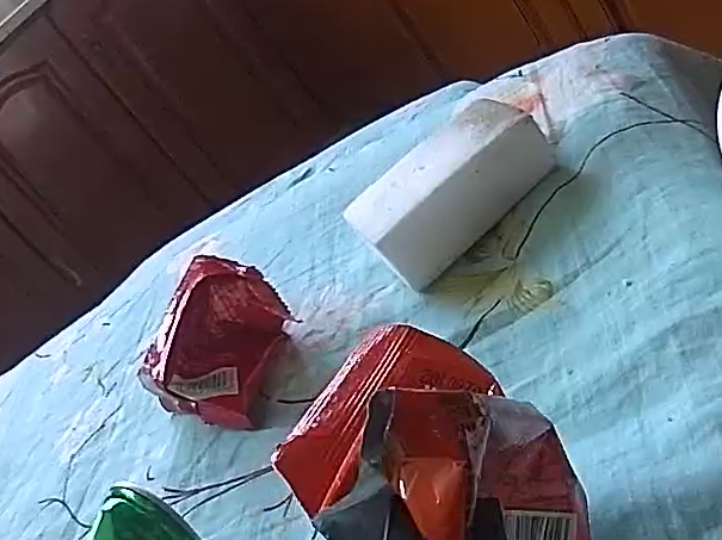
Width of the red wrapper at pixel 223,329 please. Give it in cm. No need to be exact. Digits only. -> 5
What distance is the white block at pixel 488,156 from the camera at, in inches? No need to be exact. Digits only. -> 11
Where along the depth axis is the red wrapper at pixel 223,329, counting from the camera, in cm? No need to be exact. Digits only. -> 30
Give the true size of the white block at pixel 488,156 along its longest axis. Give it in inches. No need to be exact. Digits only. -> 3
